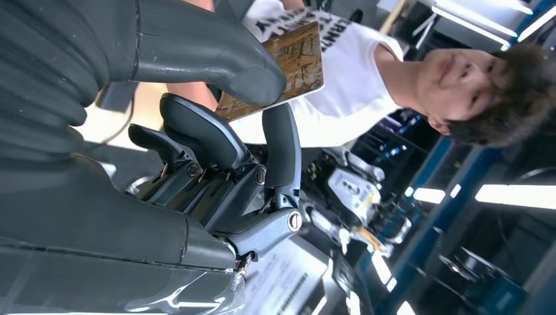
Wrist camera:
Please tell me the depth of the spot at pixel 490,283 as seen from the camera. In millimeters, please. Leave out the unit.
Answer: 1686
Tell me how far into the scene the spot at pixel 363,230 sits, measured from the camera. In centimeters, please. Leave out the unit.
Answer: 193.5
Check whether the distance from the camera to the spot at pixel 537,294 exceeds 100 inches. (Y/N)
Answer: N
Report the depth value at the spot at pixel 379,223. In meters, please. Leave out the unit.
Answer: 1.951
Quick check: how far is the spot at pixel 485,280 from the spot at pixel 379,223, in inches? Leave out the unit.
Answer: 26.9
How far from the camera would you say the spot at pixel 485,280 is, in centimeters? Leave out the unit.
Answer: 170.6
